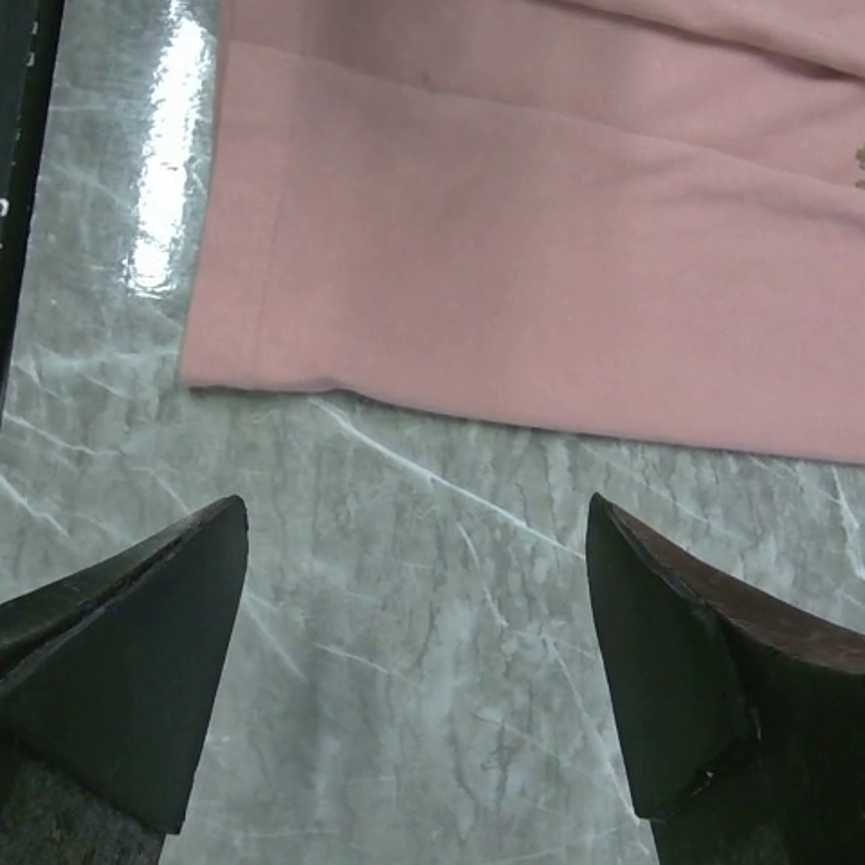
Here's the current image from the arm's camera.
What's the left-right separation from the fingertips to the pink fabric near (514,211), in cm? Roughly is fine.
To be in line with the pink fabric near (514,211), the fingertips should slide 3 centimetres to the right.

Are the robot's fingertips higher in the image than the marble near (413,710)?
Yes.

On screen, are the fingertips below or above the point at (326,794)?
The fingertips appear above the point at (326,794) in the photo.

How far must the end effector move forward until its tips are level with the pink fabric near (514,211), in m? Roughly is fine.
To be level with the pink fabric near (514,211), the gripper must still advance 0.16 metres.

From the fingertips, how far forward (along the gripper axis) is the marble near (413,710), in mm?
In the pointing direction, the distance still to close between the jaws and the marble near (413,710) is 11 millimetres.

